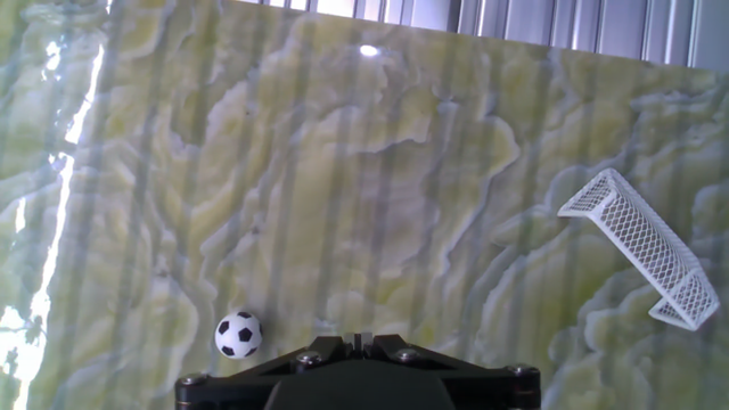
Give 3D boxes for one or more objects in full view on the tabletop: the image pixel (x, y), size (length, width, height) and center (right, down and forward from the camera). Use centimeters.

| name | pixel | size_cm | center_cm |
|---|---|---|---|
| white toy soccer goal | [688, 300] | [12.3, 5.8, 6.4] | [21.2, 3.1, 39.1] |

